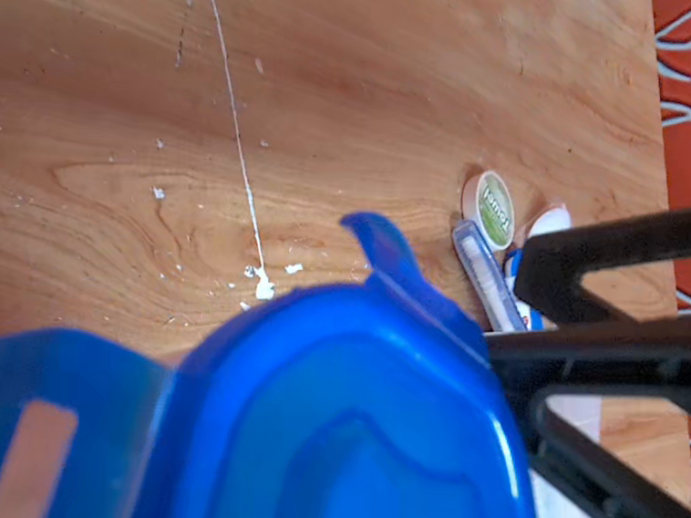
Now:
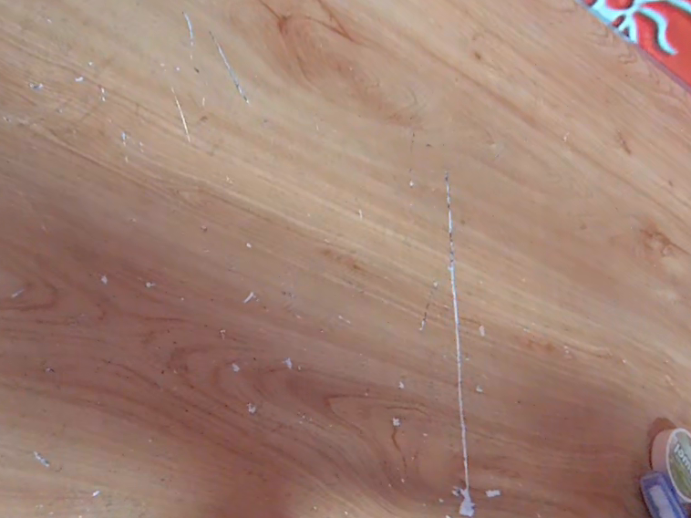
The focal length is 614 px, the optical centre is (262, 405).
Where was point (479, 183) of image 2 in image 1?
out of view
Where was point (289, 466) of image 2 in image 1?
[10, 268]
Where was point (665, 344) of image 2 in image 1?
[470, 76]
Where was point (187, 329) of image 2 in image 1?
out of view
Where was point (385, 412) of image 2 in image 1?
[140, 182]
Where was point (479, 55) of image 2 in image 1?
out of view
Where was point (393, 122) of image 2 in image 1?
out of view
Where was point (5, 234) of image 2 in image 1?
out of view
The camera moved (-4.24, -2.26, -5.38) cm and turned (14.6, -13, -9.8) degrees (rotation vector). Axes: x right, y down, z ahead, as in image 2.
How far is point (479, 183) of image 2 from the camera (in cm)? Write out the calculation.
Same point in image 1: out of view, so can't triangulate
Estimated depth ≈ 36.3 cm
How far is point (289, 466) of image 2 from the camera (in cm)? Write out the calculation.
Same point in image 1: (10, 268)
Lens distortion: small, but non-square pixels can throw off triangulation
Estimated depth ≈ 26.9 cm
